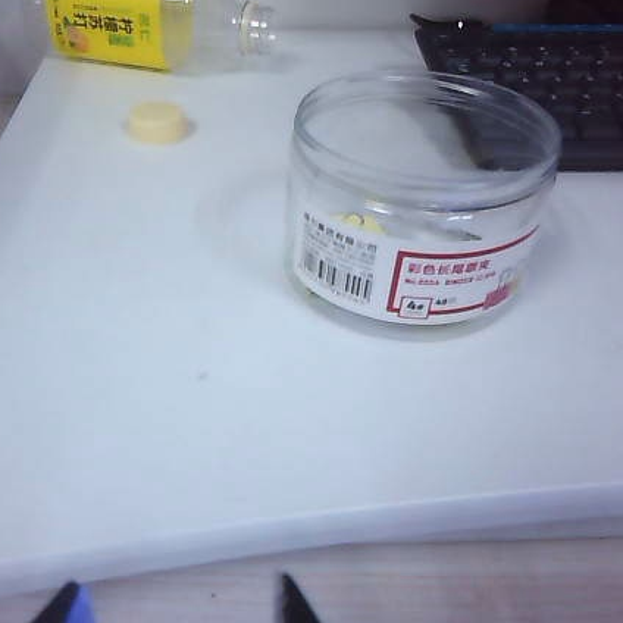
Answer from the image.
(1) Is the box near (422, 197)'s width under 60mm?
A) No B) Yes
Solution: A
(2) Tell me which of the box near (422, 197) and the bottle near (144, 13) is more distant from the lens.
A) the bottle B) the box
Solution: A
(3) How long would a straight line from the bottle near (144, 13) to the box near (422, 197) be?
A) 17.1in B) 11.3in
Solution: B
